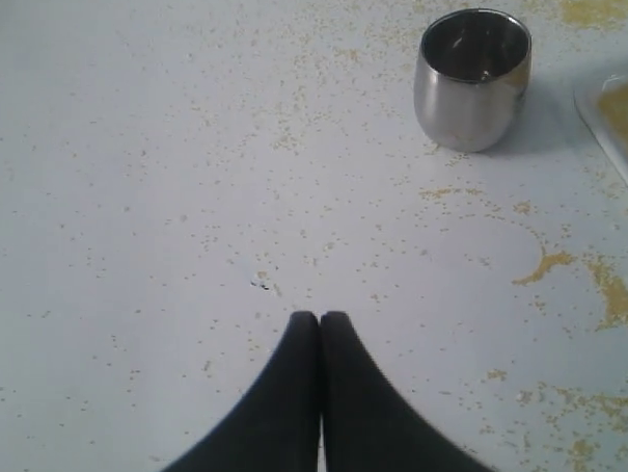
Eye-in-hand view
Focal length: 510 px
distance from camera to the spot at pixel column 606, row 124 - 354 millimetres
the spot at pixel column 192, row 258 depth (from camera) - 361 millimetres
sensor-to-spot at pixel column 302, row 308 distance - 328 millimetres
camera range to the spot at pixel column 216, row 312 - 338 millimetres
3D distance between the spot at pixel column 192, row 258 and the spot at pixel column 578, row 178 - 266 millimetres
estimated depth of the spot at pixel column 228, row 111 - 428 millimetres
estimated depth of the spot at pixel column 231, row 313 - 335 millimetres
the spot at pixel column 578, row 178 depth value - 339 millimetres
